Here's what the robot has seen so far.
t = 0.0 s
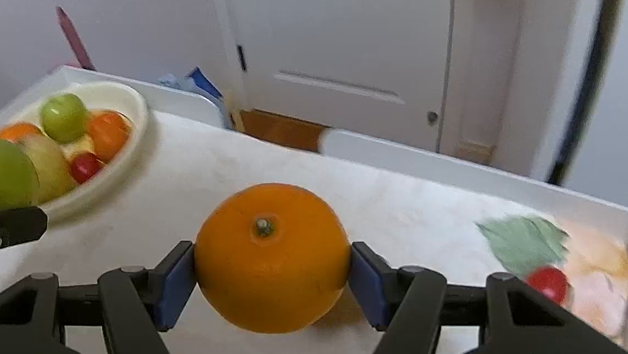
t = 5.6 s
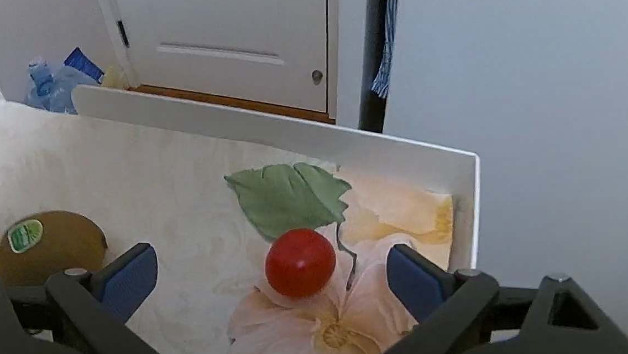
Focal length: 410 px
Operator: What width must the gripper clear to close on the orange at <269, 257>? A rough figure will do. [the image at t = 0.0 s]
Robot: Around 0.05m
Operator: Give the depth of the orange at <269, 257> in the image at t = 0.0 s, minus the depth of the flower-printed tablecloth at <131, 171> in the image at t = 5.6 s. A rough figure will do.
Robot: -0.14m
